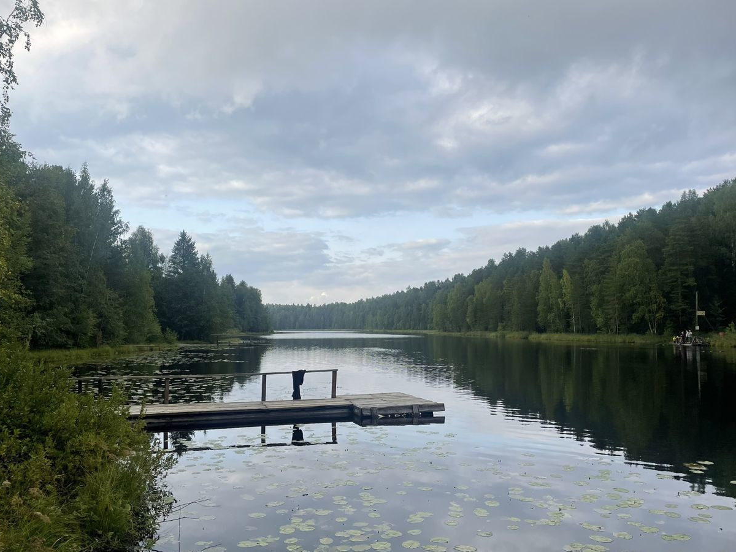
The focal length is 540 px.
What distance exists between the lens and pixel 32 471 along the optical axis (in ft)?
26.1

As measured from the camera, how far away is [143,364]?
4060 cm

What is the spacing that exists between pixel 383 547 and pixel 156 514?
4.17 meters

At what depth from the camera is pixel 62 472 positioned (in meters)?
9.08

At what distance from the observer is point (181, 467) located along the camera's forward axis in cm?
1298

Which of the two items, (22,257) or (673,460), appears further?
(22,257)

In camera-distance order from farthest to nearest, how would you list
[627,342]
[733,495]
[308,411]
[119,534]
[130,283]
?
1. [627,342]
2. [130,283]
3. [308,411]
4. [733,495]
5. [119,534]

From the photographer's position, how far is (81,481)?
363 inches

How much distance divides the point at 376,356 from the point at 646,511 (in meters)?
48.4

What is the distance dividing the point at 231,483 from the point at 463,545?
5.62m

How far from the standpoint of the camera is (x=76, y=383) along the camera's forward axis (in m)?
18.1

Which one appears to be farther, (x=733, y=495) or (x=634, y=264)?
(x=634, y=264)

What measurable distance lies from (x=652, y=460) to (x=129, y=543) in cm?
1217

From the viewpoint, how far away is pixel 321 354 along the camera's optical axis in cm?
6131

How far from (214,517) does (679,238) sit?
7813 cm

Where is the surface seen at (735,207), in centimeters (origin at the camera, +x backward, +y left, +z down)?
(-7812, -5273, -991)

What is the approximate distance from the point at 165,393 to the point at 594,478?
1399 centimetres

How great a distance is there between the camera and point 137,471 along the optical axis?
9433 mm

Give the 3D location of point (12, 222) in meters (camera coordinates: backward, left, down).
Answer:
(-31.81, 20.99, -3.13)

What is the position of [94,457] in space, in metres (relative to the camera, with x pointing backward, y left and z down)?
(-9.44, 4.79, 3.19)

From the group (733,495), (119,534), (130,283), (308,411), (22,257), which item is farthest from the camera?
(130,283)

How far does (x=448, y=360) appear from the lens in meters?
49.1

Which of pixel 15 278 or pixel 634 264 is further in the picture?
pixel 634 264
